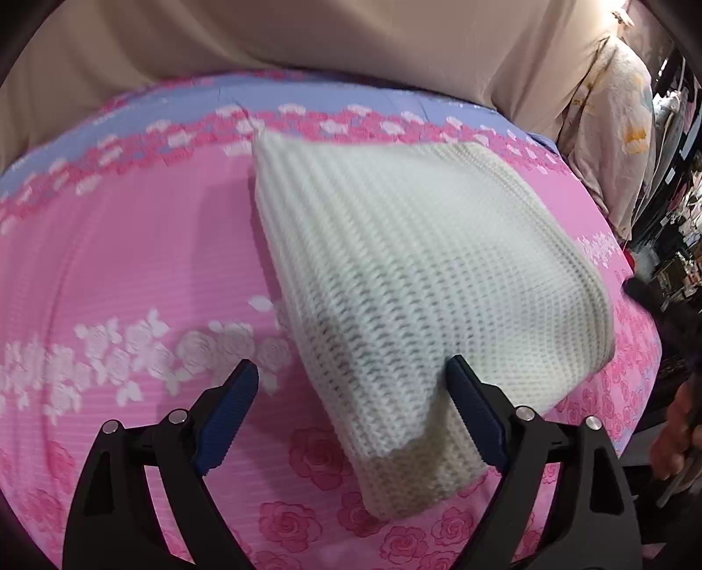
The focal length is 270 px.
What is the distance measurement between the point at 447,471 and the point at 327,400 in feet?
0.216

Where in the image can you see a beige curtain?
(306, 34)

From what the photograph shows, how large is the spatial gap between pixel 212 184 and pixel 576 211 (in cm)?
61.3

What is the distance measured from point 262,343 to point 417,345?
0.302 feet

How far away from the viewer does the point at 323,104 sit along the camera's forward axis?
0.350 m

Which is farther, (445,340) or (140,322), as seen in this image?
(140,322)

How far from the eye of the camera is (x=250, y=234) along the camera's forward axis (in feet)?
0.639

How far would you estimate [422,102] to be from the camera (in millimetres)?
433

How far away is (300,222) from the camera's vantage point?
13.9 cm

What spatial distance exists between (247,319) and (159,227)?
11.8cm

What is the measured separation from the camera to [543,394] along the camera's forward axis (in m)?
0.119

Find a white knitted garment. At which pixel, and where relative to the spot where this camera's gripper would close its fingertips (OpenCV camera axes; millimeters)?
[417,262], offset (33, -47, -4)

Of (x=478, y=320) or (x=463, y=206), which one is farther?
(x=463, y=206)

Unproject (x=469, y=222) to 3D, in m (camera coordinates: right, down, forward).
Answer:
(0.074, -0.040, 0.153)

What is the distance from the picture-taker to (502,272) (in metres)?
0.136

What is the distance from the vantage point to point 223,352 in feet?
0.482

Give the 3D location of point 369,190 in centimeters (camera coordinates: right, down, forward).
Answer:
(1.2, -5.6, 15.0)

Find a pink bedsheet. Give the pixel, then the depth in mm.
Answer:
(131, 262), 161 mm

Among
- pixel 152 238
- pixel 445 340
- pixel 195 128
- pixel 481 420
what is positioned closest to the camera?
pixel 481 420

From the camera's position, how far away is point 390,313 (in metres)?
0.114
